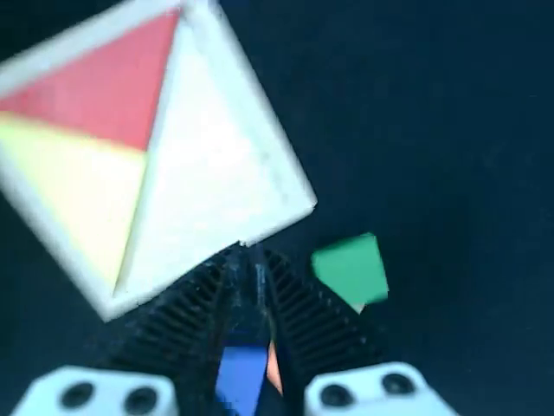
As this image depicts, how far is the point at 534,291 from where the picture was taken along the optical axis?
257 millimetres

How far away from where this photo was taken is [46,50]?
16.4cm

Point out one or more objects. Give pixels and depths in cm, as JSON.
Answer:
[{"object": "yellow triangle", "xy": [74, 186], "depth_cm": 18.0}, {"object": "red triangle", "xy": [104, 82], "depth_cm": 17.2}, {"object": "green square", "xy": [350, 269], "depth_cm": 21.3}, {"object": "wooden tray", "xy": [275, 169], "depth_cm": 20.2}]

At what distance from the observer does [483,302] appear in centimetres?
25.0

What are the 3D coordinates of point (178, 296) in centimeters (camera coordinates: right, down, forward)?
(-2.4, 2.5, 10.2)

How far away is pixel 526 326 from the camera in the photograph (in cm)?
26.2

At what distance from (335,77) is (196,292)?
0.14 m

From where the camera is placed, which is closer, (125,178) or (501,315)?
(125,178)

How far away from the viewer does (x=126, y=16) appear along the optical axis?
0.549 ft

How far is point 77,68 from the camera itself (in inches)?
6.62

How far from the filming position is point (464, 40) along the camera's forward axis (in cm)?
20.5

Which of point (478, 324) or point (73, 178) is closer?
point (73, 178)

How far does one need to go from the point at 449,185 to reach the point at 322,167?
0.253ft

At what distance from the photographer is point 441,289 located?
241 mm

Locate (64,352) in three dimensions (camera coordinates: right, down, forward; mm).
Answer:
(-107, 77, 204)

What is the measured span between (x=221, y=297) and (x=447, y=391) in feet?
0.74

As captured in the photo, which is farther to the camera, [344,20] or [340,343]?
[344,20]

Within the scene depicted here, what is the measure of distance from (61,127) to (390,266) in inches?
7.28
